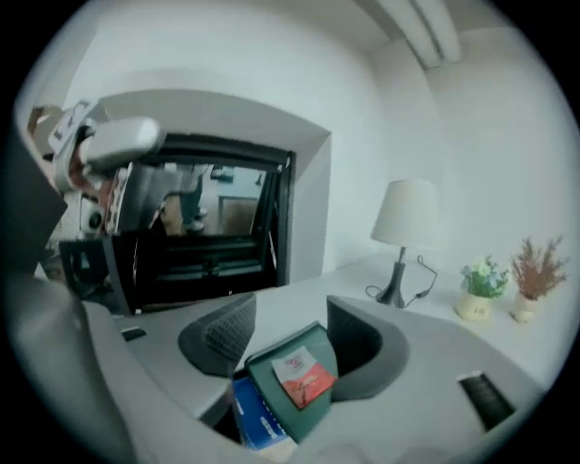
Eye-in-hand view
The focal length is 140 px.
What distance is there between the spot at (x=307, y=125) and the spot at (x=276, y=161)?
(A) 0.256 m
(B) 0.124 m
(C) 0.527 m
A

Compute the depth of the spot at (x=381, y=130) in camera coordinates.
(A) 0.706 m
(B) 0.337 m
A

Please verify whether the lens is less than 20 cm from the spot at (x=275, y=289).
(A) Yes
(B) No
B

